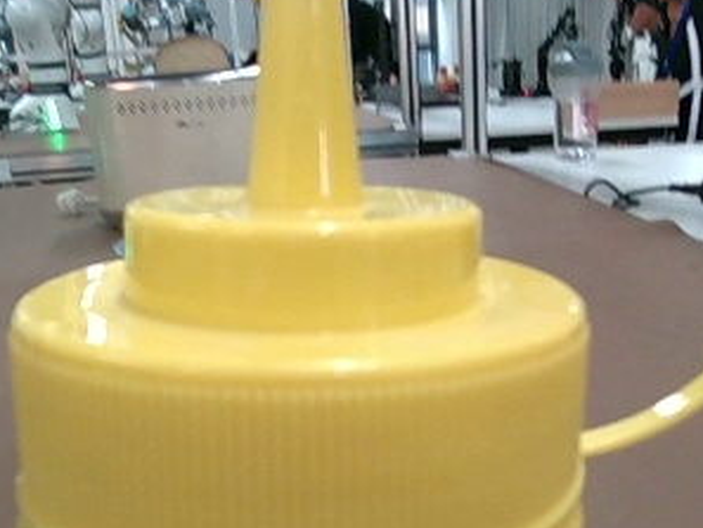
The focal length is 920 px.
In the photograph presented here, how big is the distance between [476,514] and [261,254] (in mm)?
28

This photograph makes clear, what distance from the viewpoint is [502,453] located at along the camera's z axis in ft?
0.25

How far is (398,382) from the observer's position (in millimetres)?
71

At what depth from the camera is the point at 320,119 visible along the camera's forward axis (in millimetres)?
89

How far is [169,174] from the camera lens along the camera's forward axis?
114.3 centimetres

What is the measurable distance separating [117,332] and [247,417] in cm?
1.5

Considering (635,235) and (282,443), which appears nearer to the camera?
(282,443)

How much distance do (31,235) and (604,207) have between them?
708 millimetres

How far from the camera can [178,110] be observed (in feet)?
3.71

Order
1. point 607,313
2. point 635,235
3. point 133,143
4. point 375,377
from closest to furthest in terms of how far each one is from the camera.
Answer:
point 375,377 → point 607,313 → point 635,235 → point 133,143

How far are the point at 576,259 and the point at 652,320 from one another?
0.21 m

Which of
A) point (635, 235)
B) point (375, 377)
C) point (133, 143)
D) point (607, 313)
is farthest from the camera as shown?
point (133, 143)

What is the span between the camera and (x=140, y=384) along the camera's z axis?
7.3 centimetres

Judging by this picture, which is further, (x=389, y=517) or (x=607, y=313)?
(x=607, y=313)

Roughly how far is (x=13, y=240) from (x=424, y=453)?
3.736 feet

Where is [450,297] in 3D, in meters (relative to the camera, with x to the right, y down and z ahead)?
(0.009, 0.003, 0.082)

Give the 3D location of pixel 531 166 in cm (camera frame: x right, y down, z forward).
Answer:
(30.5, -16.2, 155.1)

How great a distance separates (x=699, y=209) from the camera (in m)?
1.10

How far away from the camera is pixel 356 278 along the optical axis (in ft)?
0.25

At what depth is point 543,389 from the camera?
7.8 cm

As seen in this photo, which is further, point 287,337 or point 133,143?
point 133,143

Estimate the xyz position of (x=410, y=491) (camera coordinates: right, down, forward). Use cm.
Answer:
(0.5, 1.8, 7.3)
